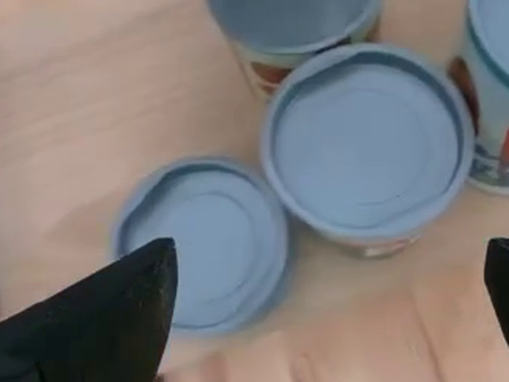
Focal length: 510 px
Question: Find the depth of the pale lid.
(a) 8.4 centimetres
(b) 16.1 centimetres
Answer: (b) 16.1 centimetres

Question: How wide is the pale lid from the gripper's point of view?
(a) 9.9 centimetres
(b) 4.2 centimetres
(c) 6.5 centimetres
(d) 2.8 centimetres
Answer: (c) 6.5 centimetres

